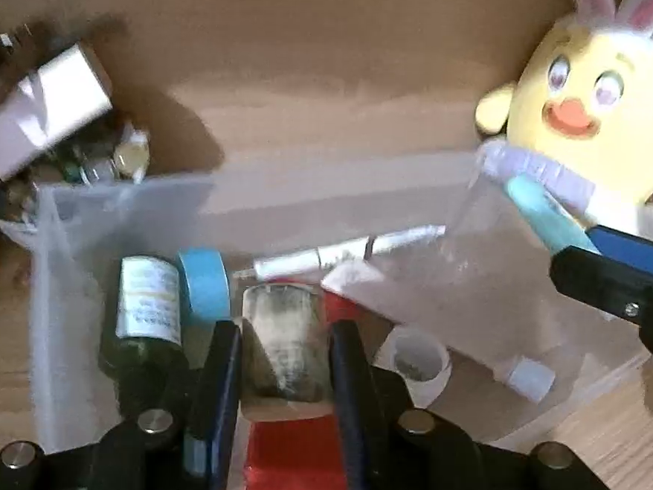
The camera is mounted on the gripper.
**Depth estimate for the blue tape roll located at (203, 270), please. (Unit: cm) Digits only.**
21.3

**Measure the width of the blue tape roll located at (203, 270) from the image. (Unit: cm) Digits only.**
2.1

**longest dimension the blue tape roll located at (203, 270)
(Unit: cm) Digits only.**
3.6

